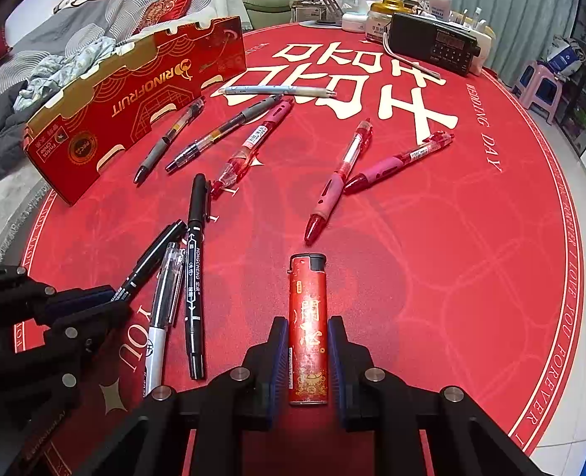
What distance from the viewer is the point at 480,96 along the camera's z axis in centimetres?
28.1

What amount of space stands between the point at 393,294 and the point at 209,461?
0.396 feet

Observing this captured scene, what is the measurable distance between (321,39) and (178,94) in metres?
0.335

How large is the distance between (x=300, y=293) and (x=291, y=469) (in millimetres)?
92

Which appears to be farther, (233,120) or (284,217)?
(233,120)

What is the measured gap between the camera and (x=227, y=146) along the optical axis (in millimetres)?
209

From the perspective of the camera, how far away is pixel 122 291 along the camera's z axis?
13.4 centimetres

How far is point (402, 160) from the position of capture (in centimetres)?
17.7

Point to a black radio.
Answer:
[435, 46]

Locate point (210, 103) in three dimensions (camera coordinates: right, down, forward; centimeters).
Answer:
(-9.8, -15.9, 26.2)

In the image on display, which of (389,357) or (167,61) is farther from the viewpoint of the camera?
(167,61)

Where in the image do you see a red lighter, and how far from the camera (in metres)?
(307, 329), 0.115 metres

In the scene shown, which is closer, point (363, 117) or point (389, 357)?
point (389, 357)

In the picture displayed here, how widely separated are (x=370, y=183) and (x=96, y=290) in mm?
191

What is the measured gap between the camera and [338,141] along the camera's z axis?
0.665 feet

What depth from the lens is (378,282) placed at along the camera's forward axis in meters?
0.136

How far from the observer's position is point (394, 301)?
12.9cm

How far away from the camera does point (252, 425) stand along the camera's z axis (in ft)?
0.196

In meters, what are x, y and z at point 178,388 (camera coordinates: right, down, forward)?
(-0.063, 0.078, 0.110)
